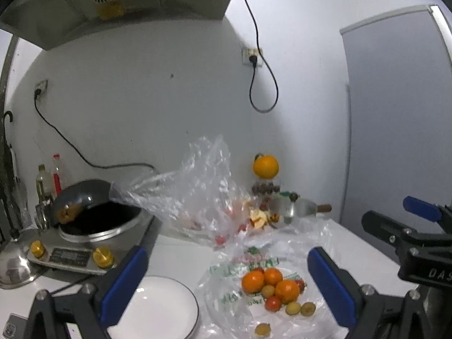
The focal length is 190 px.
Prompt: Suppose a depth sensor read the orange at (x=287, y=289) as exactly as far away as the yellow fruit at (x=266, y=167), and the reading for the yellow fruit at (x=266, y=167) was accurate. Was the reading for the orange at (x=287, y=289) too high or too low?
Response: Too high

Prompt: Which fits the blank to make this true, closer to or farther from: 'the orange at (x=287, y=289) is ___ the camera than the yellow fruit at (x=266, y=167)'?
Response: Closer to

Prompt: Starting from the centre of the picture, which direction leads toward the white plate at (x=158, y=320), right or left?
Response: Left

